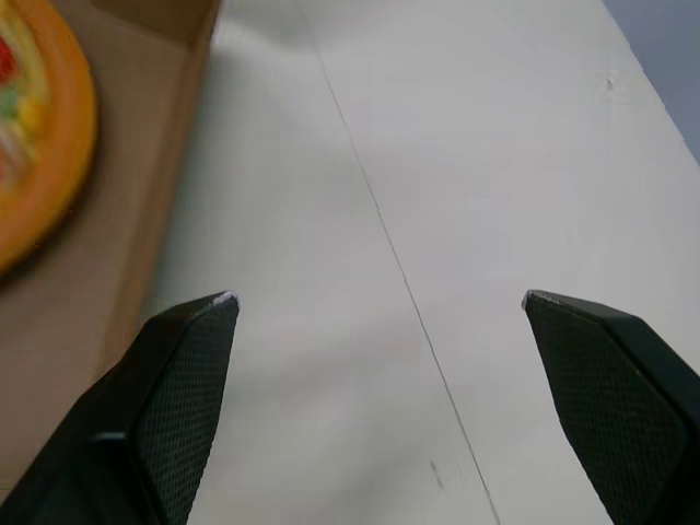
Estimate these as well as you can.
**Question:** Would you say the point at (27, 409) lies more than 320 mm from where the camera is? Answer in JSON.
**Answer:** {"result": false}

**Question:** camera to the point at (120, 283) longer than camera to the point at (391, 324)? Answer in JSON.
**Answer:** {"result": false}

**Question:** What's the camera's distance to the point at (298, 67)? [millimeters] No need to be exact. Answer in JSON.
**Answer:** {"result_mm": 258}

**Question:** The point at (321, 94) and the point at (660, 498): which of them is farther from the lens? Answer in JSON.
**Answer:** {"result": "point at (321, 94)"}

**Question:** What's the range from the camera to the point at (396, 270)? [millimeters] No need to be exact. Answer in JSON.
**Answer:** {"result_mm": 242}

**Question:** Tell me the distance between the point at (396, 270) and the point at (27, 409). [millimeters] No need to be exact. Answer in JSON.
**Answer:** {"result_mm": 174}

